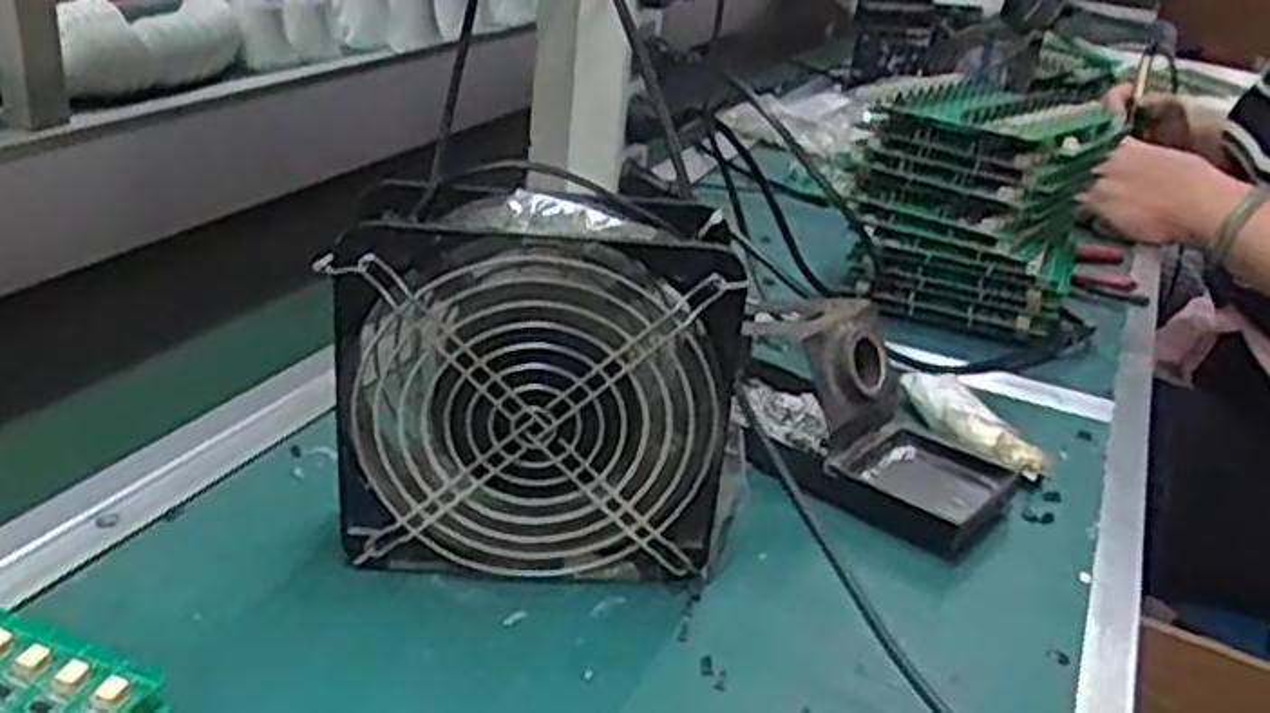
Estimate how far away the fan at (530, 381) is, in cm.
45.1
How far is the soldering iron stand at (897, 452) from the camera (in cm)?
54.8
